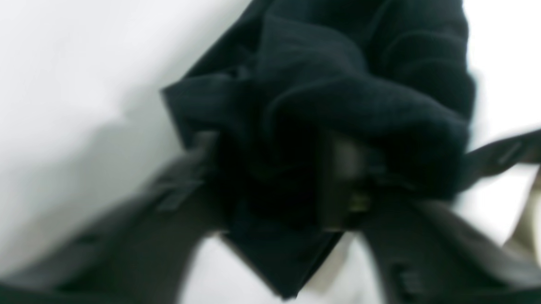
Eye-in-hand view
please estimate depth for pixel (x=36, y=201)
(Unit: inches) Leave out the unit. 4.7
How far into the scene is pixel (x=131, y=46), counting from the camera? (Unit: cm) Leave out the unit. 15.2
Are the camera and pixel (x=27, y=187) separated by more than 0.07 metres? Yes
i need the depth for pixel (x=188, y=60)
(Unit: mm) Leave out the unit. 163
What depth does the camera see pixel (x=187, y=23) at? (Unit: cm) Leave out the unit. 16.9
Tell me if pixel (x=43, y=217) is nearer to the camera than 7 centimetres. No
